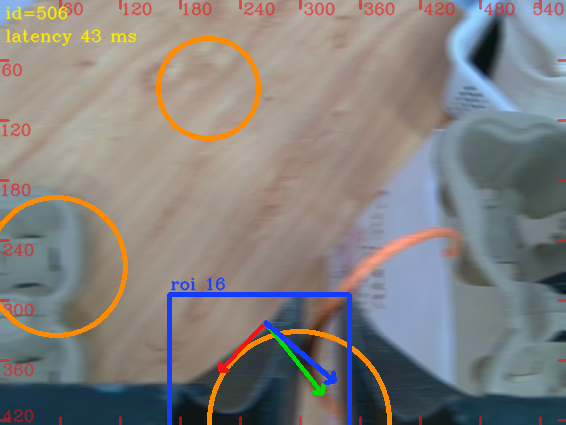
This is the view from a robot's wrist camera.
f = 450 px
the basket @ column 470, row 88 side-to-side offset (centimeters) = right 16.1
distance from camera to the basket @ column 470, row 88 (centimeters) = 48.9
